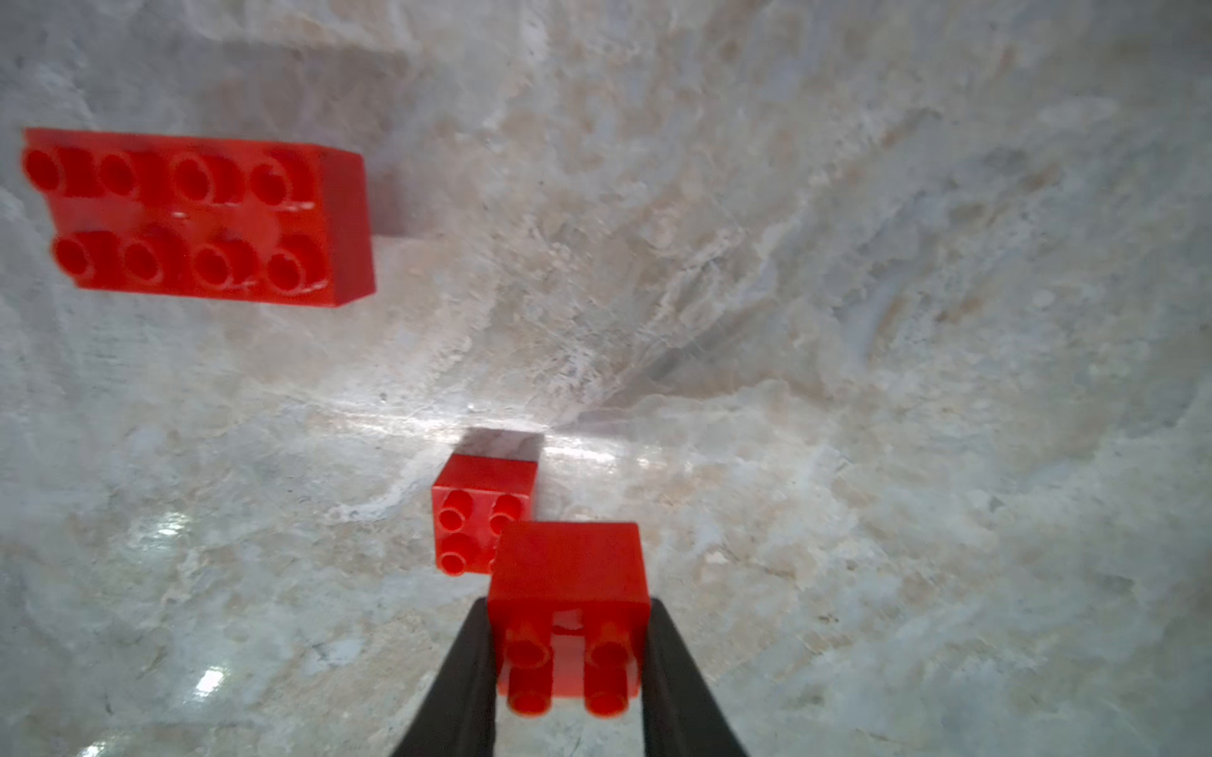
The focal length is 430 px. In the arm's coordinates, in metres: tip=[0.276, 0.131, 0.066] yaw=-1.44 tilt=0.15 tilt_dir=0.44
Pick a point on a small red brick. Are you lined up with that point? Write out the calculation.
Small red brick: pixel (569, 569)
Where the gripper would land: (583, 621)
Offset right in the picture ≈ -0.003 m
Offset up in the picture ≈ 0.017 m
Picture right, in the arm's axes = (cos(yaw), sin(yaw)) = (cos(-1.44), sin(-1.44)) = (0.130, -0.991)
Picture up, in the arm's axes = (-sin(yaw), cos(yaw)) = (0.991, 0.130)
Move = offset right * picture right + offset up * picture up = -0.003 * (0.130, -0.991) + 0.017 * (0.991, 0.130) = (0.016, 0.005) m
Target = tip + move = (0.276, 0.131) + (0.016, 0.005) = (0.292, 0.136) m
Distance to move = sqrt(0.016^2 + 0.005^2) = 0.017 m
Lined up (within 0.02 m)? 0.017 < 0.02, so yes
